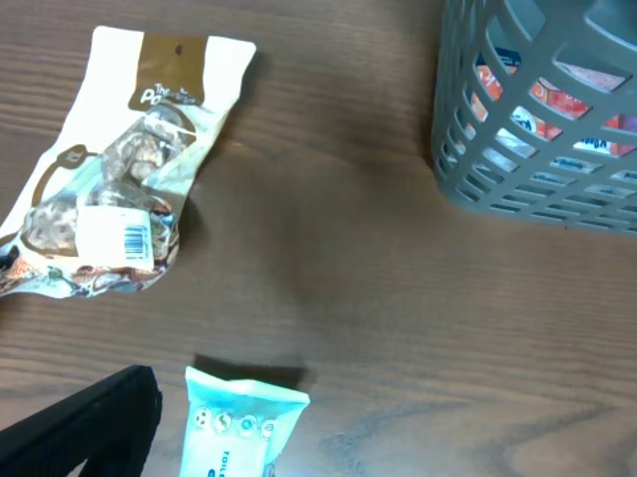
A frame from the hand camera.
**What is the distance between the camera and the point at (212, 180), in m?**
It's about 0.351 meters away.

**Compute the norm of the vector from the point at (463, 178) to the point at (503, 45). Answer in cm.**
11.6 centimeters

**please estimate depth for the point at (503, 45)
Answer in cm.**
Approximately 17.9 centimeters.

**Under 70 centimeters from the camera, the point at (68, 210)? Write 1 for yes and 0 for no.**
1

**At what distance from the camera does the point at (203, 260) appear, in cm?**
I'd estimate 33.4 centimeters.

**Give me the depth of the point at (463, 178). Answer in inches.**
Approximately 11.3 inches.

